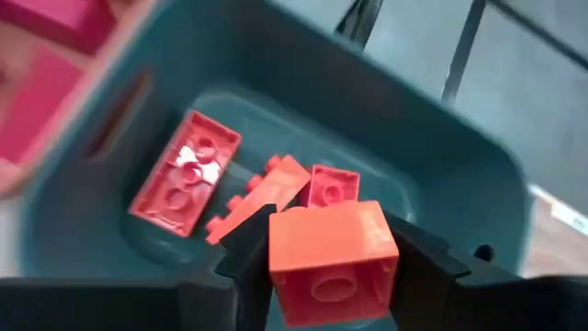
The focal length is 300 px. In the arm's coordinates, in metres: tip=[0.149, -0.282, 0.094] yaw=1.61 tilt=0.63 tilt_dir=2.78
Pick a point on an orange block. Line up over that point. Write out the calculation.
Orange block: pixel (333, 257)
Going straight down, the gripper lands at: (327, 218)
Gap right in the image ≈ -0.011 m, ignoring height (the point only appears right of the landing spot because of the viewpoint)
Gap up in the image ≈ -0.012 m
Image right, in the arm's axes = (cos(yaw), sin(yaw)) = (cos(1.61), sin(1.61)) = (-0.039, 0.999)
Image up, in the arm's axes = (-sin(yaw), cos(yaw)) = (-0.999, -0.039)
Move = gap right * image right + gap up * image up = -0.011 * (-0.039, 0.999) + (-0.012) * (-0.999, -0.039) = (0.012, -0.011) m
New position = tip + move = (0.149, -0.282) + (0.012, -0.011) = (0.161, -0.293) m
Length of the move = sqrt(0.012^2 + (-0.011)^2) = 0.016 m
Lined up to begin with (within 0.02 m)? 0.016 < 0.02, so yes
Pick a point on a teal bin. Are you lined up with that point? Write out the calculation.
Teal bin: pixel (441, 157)
Going straight down, the gripper lands at: (327, 218)
Gap right in the image ≈ 0.112 m
Gap up in the image ≈ 0.047 m
Image right, in the arm's axes = (cos(yaw), sin(yaw)) = (cos(1.61), sin(1.61)) = (-0.039, 0.999)
Image up, in the arm's axes = (-sin(yaw), cos(yaw)) = (-0.999, -0.039)
Move = gap right * image right + gap up * image up = 0.112 * (-0.039, 0.999) + 0.047 * (-0.999, -0.039) = (-0.051, 0.110) m
New position = tip + move = (0.149, -0.282) + (-0.051, 0.110) = (0.098, -0.172) m
Length of the move = sqrt((-0.051)^2 + 0.110^2) = 0.121 m
Lined up (within 0.02 m)? 0.121 >= 0.02, so no
